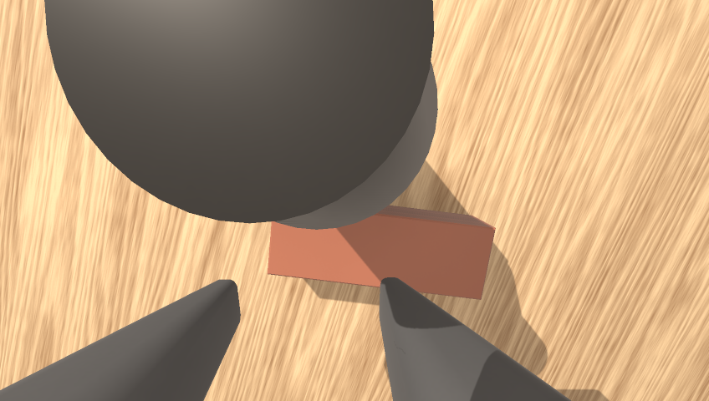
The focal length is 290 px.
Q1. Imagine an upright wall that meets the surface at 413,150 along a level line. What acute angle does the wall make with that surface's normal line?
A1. roughly 64°

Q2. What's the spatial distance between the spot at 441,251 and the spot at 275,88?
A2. roughly 12.0 centimeters

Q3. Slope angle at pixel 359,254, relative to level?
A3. roughly 0°

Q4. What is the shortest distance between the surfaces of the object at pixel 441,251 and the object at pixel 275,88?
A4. roughly 0.7 centimeters

